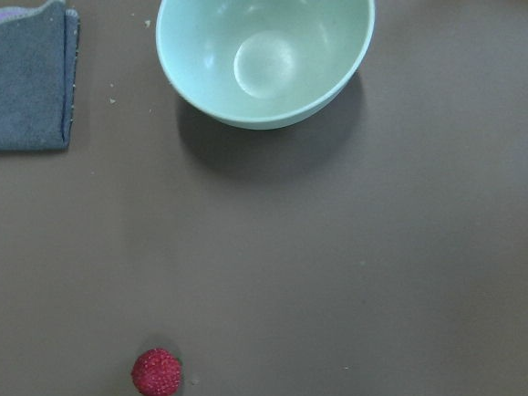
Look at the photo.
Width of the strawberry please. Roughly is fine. approximately 29 millimeters
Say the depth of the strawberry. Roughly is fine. approximately 262 millimeters
